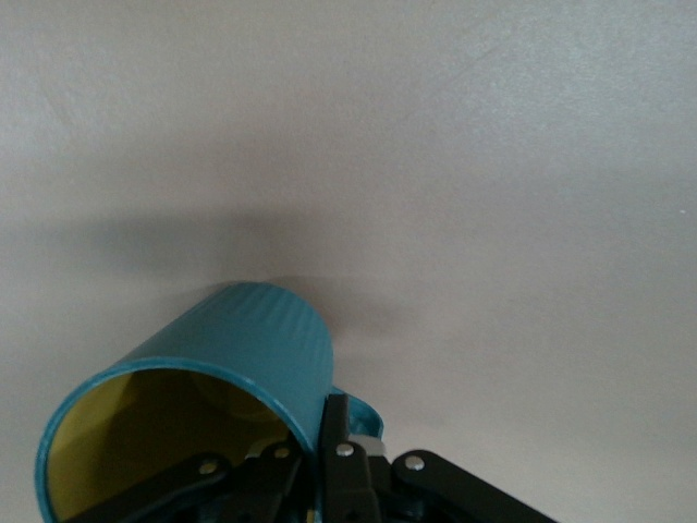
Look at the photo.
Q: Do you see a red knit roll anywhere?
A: No
